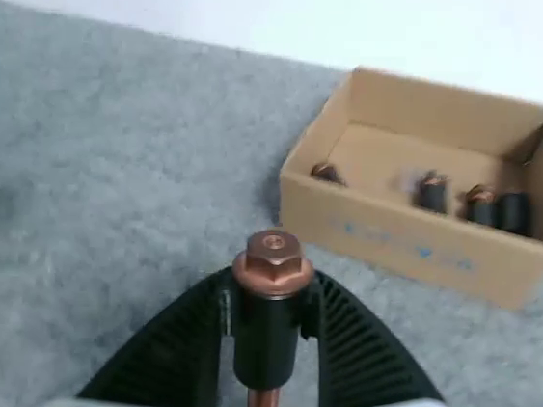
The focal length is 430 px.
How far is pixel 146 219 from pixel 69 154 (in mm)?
101

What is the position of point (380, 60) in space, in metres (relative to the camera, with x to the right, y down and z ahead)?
(0.109, -0.143, 0.427)

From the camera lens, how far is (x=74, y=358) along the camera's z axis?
8.72 inches

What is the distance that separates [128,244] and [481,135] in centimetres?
26.9

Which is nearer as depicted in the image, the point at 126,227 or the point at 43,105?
the point at 126,227

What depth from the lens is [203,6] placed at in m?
0.47

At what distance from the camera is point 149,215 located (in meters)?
0.29

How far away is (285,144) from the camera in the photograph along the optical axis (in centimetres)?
35.4

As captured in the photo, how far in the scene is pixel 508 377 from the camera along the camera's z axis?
0.21m

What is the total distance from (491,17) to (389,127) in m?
0.13

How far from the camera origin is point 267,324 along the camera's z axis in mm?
116

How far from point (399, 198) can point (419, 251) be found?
0.07 m

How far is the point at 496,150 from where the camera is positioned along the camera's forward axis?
33.3 cm

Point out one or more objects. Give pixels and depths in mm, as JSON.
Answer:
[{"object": "sleeve", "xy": [264, 336], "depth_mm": 118}, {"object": "box", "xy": [408, 244], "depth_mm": 237}]

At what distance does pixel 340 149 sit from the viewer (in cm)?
34.4

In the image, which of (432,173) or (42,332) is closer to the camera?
(42,332)

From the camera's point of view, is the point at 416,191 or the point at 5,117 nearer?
the point at 416,191

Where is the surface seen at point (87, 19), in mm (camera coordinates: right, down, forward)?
(-228, -228, 550)
